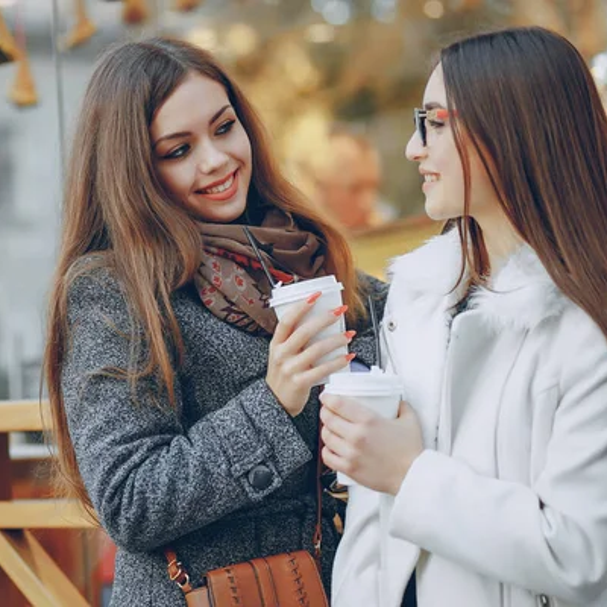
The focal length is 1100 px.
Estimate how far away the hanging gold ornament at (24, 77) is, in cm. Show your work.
Edge pixels: (23, 54), (36, 104)
Actual size ≈ 20.6 cm
Size in pixels = sqrt((36 - 23)^2 + (104 - 54)^2) = 52 px
Depth = focal length * actual size / size in pixels = 1100 * 20.6 / 52 = 435.8 cm
